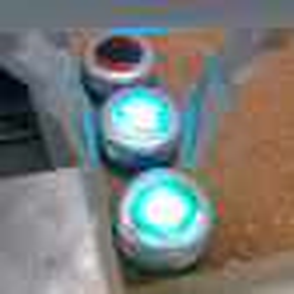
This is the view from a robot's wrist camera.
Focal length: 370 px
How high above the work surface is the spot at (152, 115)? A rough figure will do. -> 4 cm
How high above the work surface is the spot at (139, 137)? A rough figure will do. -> 4 cm
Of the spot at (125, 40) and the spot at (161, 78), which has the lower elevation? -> the spot at (161, 78)
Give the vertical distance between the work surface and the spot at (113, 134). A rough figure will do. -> 4 cm
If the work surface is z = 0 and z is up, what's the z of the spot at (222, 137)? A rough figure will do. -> 0 cm
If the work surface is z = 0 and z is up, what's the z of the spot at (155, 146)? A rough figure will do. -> 3 cm
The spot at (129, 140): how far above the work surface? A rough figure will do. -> 4 cm
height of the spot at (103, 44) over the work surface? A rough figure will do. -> 4 cm
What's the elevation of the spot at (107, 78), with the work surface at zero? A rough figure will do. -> 3 cm
